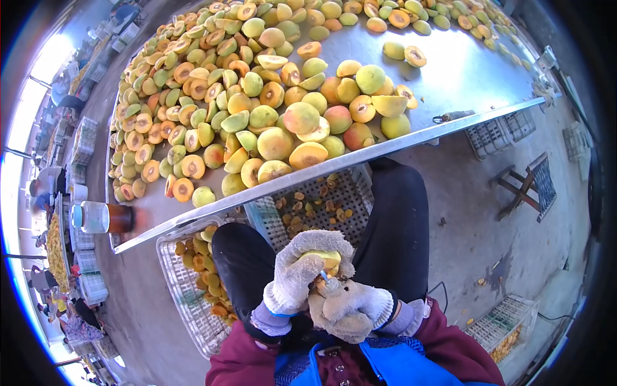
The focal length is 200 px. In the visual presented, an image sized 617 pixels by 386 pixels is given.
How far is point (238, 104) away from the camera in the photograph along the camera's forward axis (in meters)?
0.385

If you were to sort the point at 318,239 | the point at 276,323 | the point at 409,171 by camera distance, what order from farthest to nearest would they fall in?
the point at 409,171
the point at 276,323
the point at 318,239

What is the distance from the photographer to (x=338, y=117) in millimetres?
353

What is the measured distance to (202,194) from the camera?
1.337 feet

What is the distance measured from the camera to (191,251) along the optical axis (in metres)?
0.712

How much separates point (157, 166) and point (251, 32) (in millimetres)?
461

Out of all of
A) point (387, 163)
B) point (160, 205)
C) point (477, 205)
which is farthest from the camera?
point (477, 205)

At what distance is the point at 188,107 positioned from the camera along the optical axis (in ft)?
1.399

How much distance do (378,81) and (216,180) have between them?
422 mm

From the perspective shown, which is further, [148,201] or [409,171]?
[148,201]

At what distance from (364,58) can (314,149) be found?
309 millimetres

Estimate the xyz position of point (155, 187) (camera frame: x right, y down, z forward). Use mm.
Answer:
(-441, -10, 472)

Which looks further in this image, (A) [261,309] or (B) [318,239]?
(A) [261,309]

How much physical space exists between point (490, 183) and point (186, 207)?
128.1cm

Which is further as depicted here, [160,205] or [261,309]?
[160,205]

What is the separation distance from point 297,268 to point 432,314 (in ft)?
0.885

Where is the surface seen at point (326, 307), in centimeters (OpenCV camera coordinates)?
(2.9, 13.8, 20.4)

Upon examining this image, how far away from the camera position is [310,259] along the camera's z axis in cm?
19.5

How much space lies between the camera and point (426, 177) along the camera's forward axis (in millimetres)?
714

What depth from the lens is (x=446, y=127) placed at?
30.8 cm

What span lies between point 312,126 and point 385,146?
0.138 m

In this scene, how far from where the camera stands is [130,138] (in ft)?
1.400

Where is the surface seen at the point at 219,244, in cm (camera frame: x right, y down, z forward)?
(-18.4, 11.8, 40.2)
